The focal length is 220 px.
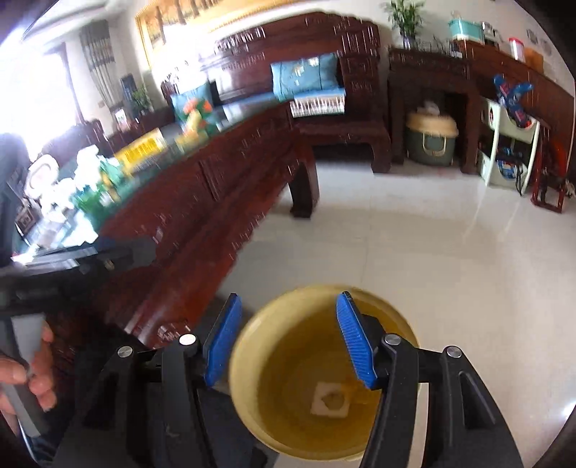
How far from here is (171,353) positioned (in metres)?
0.068

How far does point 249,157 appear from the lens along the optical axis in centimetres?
49.7

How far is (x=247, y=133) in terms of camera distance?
465mm

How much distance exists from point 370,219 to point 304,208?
278mm

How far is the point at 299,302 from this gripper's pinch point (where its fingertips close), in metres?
0.240

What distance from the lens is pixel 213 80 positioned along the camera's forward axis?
1511 millimetres

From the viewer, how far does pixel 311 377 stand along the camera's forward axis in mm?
442

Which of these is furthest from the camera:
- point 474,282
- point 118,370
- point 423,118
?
point 423,118

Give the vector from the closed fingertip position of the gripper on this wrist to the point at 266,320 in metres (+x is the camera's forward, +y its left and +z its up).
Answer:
(0.212, 0.034, -0.091)

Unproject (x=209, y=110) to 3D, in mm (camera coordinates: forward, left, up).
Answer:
(505, 213, 362)

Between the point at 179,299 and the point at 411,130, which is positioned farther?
the point at 411,130

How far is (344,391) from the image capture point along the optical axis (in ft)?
1.314

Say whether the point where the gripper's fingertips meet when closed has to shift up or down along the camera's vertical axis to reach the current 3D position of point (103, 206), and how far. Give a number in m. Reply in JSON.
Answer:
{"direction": "up", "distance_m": 0.087}

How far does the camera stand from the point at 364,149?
50.89 inches

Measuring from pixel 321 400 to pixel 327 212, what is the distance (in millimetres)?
730

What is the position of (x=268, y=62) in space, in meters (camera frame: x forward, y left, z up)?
(1.293, 0.144, 1.384)

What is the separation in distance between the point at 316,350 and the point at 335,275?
0.284 meters

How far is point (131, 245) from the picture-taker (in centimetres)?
11.3

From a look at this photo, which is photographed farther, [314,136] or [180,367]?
[314,136]

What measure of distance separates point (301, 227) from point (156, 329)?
2.298 feet

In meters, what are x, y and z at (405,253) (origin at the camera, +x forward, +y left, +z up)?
(0.698, -0.416, -0.040)

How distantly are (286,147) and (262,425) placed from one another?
0.692 m

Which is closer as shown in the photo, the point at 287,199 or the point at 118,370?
the point at 118,370

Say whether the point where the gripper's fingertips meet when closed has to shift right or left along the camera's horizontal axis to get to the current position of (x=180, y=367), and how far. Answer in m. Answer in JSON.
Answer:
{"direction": "left", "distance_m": 0.038}

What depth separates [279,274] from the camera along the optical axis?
746mm

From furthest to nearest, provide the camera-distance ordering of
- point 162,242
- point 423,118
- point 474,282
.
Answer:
point 423,118 > point 474,282 > point 162,242

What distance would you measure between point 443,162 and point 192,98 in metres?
2.060
